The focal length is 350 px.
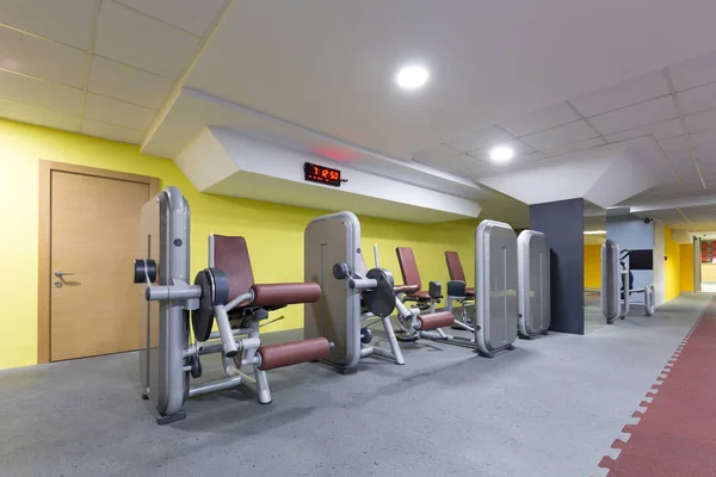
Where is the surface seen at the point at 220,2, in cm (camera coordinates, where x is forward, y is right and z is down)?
(210, -83, -142)

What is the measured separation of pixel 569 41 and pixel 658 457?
8.44ft

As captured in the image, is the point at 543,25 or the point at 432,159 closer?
the point at 543,25

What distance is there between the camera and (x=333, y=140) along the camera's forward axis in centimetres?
414

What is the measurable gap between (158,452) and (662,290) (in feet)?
44.8

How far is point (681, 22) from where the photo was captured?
218 centimetres

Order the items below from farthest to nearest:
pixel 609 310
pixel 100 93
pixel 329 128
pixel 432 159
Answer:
1. pixel 609 310
2. pixel 432 159
3. pixel 329 128
4. pixel 100 93

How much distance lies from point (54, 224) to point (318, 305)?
9.70 ft

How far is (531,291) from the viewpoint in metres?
4.89

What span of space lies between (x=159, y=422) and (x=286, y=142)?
9.82 feet

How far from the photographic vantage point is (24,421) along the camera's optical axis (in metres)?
2.29

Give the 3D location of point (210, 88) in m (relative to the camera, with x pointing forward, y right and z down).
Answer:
(2.98, -1.26, -1.28)

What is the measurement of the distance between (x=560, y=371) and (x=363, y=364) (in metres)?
1.91

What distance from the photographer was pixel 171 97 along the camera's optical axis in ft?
10.4

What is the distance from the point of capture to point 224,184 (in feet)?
14.0

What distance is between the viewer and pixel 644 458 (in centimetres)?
183

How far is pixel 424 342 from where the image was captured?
4617 millimetres

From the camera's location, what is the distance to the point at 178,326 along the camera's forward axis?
7.13 feet

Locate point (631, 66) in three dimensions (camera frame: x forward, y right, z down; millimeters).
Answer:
(2676, 2100, -1322)

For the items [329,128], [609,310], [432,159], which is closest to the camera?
[329,128]

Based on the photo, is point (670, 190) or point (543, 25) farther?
point (670, 190)

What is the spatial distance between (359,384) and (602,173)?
444 centimetres

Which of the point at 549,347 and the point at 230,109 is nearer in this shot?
the point at 230,109
